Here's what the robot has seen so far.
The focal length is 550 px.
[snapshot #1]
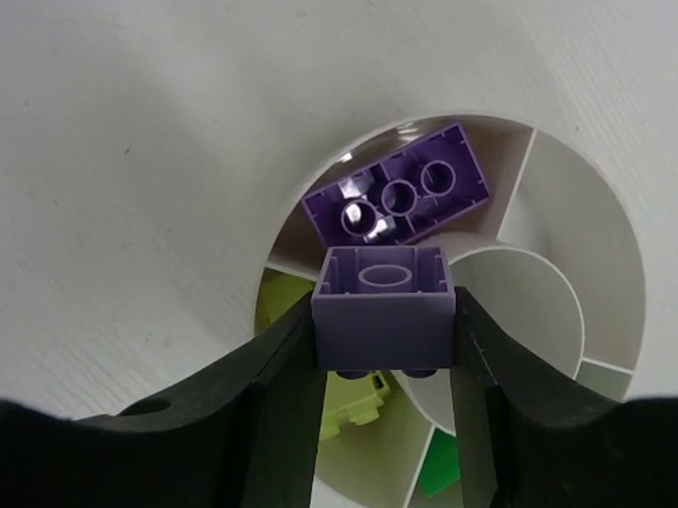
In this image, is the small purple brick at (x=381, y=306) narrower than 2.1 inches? yes
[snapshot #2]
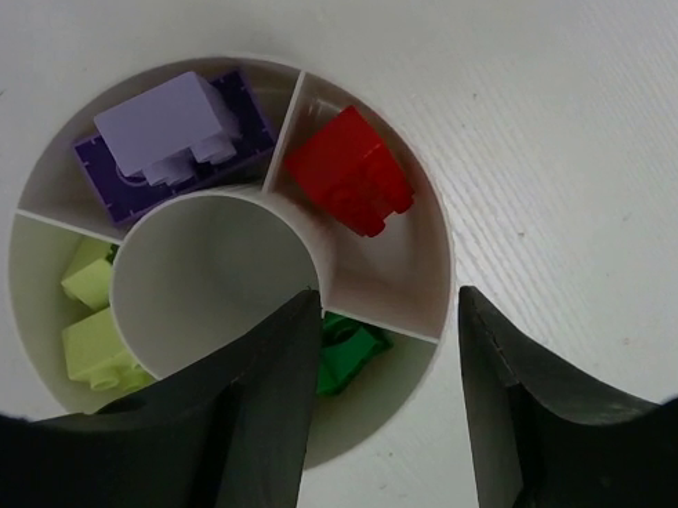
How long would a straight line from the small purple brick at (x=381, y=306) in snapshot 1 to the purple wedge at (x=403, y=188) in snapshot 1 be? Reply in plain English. Somewhere around 3.1 inches.
